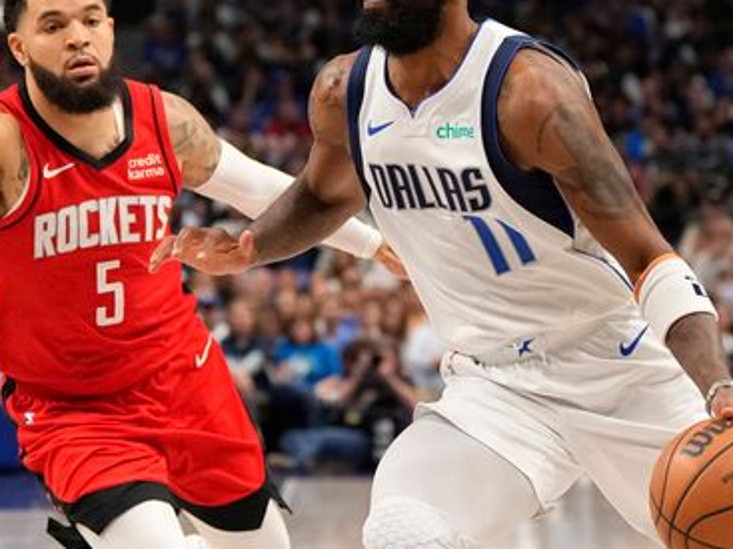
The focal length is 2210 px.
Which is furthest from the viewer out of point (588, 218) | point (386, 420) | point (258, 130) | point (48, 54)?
point (258, 130)

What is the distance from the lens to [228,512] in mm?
5669

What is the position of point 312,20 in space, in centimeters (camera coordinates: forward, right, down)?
(2546, -62, -291)

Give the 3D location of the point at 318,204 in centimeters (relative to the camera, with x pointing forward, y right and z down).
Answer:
(518, -11, -16)

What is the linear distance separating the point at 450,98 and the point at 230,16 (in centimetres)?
2140

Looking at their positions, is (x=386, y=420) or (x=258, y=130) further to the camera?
(x=258, y=130)

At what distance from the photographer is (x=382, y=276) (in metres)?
18.6

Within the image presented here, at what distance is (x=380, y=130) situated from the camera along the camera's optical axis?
4765 mm

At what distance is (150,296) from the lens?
5694 millimetres

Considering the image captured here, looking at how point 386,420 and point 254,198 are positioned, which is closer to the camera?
point 254,198

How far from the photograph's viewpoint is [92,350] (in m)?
5.58

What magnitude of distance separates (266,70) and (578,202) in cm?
2031

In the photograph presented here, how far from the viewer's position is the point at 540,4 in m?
26.2

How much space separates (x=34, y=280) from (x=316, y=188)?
85cm

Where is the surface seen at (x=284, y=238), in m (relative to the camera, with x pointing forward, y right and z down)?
(5.20, -0.19, -0.08)

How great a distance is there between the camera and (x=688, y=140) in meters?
22.8

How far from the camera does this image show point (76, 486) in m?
5.33

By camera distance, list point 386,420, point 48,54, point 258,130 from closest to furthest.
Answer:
point 48,54 < point 386,420 < point 258,130

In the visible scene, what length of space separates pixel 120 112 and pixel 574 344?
5.16ft

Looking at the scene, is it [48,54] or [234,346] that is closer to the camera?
[48,54]

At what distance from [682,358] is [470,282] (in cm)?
63

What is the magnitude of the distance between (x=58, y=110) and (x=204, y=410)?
2.79ft

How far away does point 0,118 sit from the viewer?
5.52 meters
